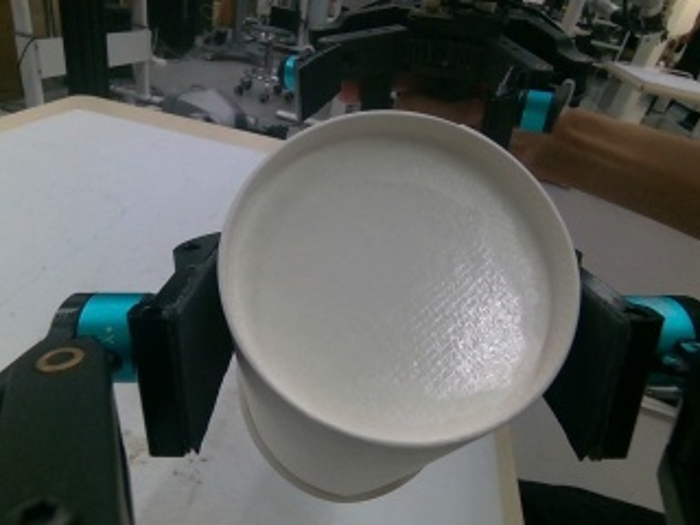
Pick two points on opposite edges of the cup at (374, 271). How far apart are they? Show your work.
Physical size ~ 6.3 cm
Endpoints: (296, 137), (471, 437)
Size in the image = sqrt((471 - 296)**2 + (437 - 137)**2) = 347 px
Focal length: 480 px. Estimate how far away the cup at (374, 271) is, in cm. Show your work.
Depth = focal length * physical size / size in the image = 480 * 6.3 / 347 = 8.7 cm
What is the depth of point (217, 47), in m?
3.901
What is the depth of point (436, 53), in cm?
23.6
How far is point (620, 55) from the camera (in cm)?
308.2
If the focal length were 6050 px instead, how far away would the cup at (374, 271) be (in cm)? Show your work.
Depth = focal length * physical size / size in the image = 6050 * 6.3 / 347 = 109.8 cm
